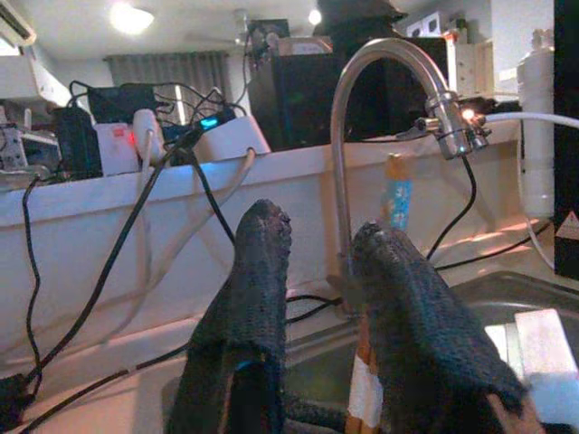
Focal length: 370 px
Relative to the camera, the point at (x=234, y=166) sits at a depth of 44.5 centimetres.
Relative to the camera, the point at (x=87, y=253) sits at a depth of 41.1 centimetres.
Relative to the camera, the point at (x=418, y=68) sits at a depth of 32.7 centimetres.
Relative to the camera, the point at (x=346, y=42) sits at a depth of 59.7 centimetres.
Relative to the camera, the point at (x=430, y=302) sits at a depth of 6.6 centimetres.
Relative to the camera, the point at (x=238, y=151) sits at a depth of 43.8 centimetres.
